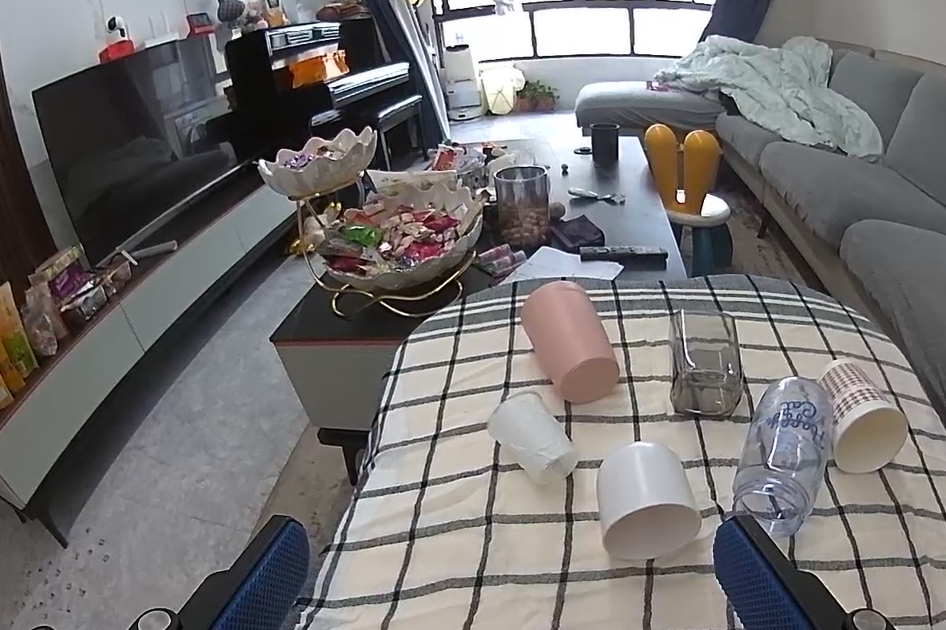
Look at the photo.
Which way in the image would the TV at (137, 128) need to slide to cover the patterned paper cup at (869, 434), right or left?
Right.

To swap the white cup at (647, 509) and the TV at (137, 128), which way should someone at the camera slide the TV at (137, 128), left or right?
Right.

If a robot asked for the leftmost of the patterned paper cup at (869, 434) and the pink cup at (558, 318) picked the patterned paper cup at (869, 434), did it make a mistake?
Yes.

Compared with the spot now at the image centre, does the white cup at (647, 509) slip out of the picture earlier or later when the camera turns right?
Later.

